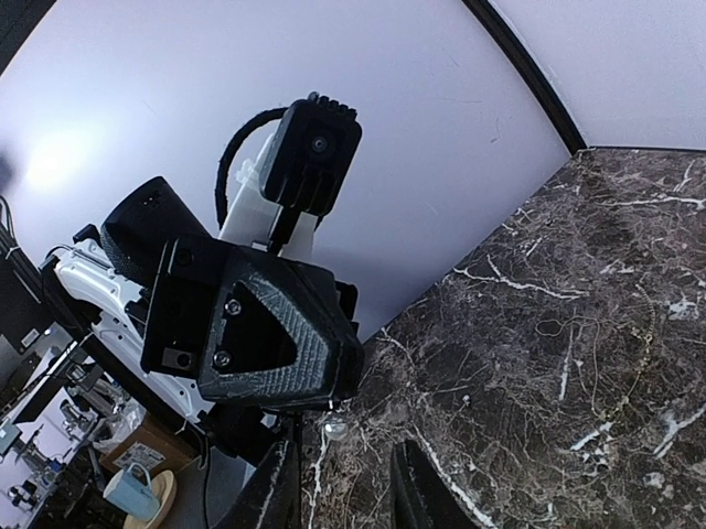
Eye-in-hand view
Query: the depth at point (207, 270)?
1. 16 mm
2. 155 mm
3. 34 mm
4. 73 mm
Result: 2
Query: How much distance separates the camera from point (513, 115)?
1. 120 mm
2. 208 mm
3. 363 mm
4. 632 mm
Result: 4
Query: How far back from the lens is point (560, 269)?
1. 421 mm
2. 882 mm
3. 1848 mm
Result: 1
